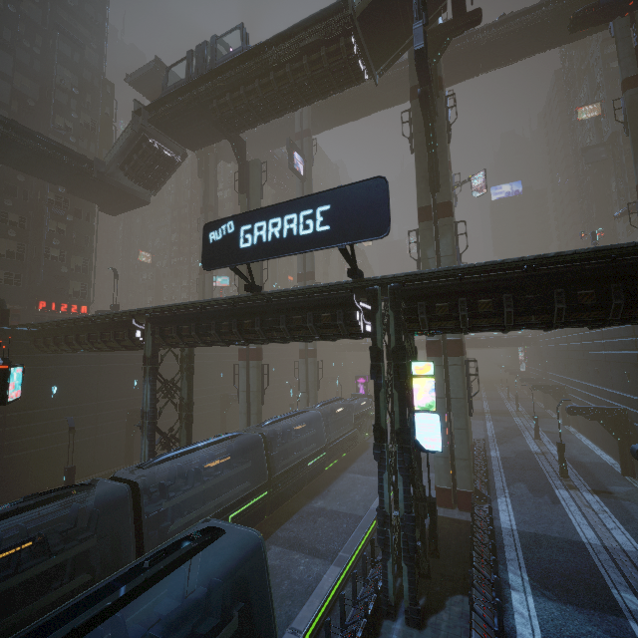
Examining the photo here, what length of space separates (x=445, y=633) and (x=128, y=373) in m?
30.0

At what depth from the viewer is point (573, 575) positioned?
13.3 metres

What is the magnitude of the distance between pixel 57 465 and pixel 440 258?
32.3 meters

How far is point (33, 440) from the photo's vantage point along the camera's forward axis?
23.2 metres

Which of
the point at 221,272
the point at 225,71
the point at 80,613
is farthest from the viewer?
the point at 221,272

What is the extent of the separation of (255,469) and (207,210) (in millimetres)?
37694

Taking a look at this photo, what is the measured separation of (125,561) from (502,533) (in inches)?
686

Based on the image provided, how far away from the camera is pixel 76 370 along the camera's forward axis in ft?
85.5

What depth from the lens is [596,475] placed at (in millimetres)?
23844

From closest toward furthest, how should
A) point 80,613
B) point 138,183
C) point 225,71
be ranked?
point 80,613, point 225,71, point 138,183

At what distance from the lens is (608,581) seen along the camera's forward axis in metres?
12.9

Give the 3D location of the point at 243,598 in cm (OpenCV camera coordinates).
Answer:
(-198, 734, 838)

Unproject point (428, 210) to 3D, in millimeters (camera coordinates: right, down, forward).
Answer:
(7309, -7242, 21359)

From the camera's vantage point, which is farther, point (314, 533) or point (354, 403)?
point (354, 403)

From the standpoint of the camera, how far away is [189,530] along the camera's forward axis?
1385 cm

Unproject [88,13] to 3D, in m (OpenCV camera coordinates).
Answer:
(-29.14, -38.58, 40.28)

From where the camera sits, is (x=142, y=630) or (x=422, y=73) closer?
(x=142, y=630)

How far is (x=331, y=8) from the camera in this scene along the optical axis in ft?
62.5

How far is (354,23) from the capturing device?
18.8 m

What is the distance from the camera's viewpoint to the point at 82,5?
39688mm

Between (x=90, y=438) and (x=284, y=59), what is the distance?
3258 cm

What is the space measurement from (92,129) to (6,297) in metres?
23.4

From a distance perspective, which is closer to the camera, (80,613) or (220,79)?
(80,613)
